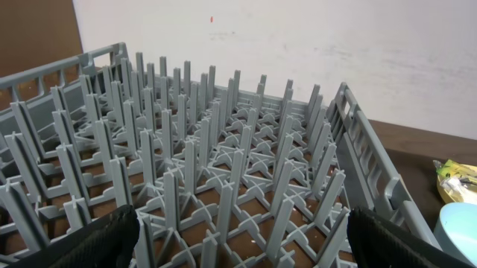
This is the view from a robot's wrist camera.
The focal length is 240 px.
which direction should the robot hand go, and how much, to face the light blue bowl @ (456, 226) straight on
10.5 inches to the right and 6.3 inches down.
What's the distance to the light blue bowl from the camera position?
11.6 inches.
